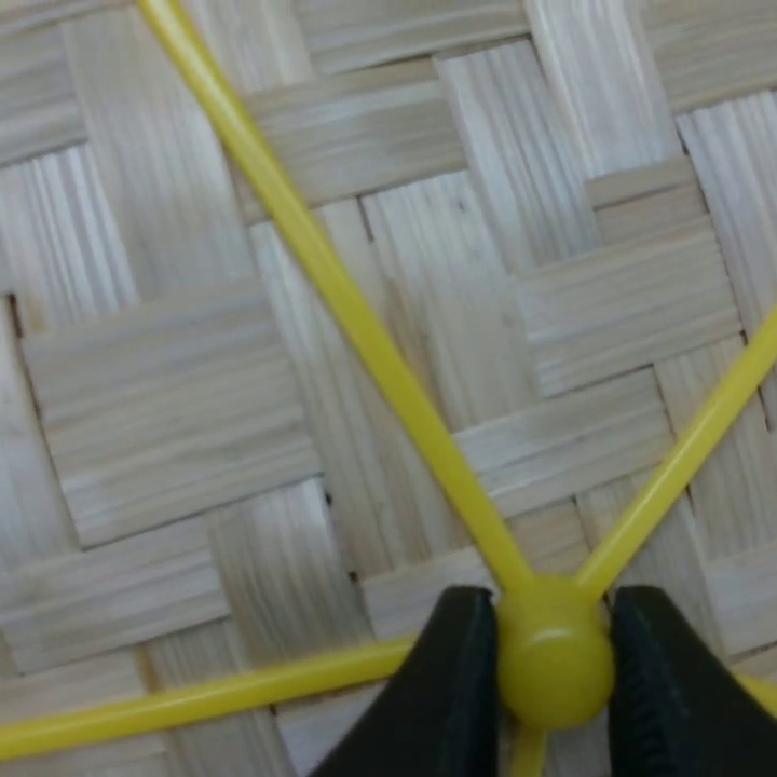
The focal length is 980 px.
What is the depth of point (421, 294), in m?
0.115
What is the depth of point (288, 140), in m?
0.111
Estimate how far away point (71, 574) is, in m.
0.108
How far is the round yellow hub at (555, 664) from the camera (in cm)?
11.0
